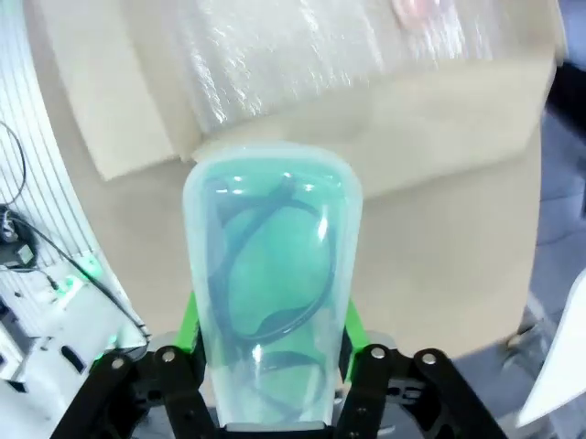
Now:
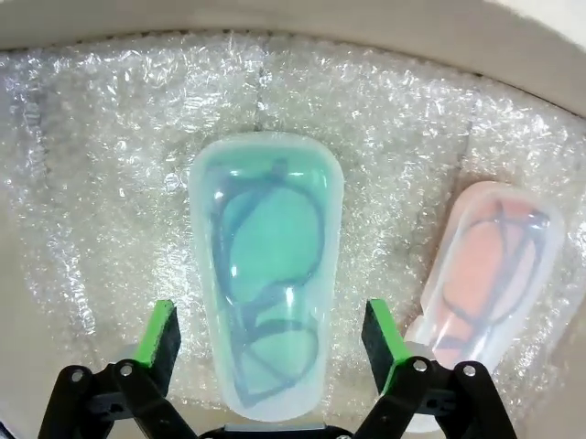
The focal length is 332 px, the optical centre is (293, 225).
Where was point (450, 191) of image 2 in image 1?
out of view
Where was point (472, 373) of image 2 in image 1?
on the gripper
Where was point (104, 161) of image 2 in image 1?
out of view
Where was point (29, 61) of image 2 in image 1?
out of view
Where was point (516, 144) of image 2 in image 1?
out of view
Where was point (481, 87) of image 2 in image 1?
out of view
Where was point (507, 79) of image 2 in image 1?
out of view
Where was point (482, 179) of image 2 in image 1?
out of view
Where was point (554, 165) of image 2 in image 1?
out of view
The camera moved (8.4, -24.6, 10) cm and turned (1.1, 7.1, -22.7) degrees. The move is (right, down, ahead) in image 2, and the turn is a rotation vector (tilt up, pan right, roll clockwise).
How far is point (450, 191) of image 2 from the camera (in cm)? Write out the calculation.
Same point in image 1: out of view, so can't triangulate
Depth: about 13.9 cm
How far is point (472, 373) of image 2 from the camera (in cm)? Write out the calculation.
Same point in image 1: it moves with the camera, so can't triangulate
Depth: about 8.4 cm
